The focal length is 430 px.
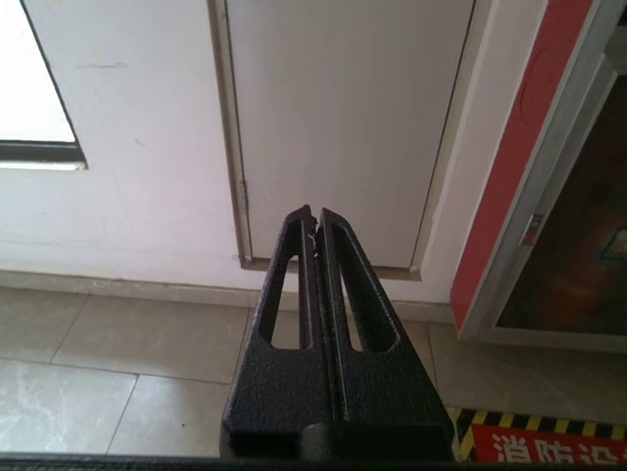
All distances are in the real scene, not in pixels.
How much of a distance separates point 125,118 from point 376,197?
0.694m

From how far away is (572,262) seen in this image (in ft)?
3.340

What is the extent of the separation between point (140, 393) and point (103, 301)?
0.419m

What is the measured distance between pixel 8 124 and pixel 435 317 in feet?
4.714

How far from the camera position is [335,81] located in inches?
38.95

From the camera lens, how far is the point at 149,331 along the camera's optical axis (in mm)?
1396

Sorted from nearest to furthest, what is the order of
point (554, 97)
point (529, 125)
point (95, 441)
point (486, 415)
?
point (554, 97), point (529, 125), point (95, 441), point (486, 415)

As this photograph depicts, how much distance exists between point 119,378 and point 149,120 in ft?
2.590

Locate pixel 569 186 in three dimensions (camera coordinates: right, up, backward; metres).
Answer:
(0.503, 0.097, -0.884)

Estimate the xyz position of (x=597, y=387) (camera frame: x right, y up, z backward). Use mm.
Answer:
(823, -443, -1303)

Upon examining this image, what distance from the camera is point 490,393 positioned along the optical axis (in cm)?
127.9

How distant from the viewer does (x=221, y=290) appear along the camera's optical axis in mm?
1449

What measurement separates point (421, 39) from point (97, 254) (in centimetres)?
116.9

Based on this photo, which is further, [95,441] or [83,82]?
[95,441]

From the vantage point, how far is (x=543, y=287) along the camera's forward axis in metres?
1.076

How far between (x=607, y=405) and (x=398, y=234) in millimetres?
752

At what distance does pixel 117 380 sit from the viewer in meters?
1.263

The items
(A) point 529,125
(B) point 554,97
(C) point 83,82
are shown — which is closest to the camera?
(B) point 554,97

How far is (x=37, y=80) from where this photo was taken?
107.1 centimetres

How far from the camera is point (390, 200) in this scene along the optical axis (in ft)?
3.948

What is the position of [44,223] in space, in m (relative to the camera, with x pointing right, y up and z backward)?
(-0.873, 0.040, -1.312)

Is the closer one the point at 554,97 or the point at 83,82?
the point at 554,97
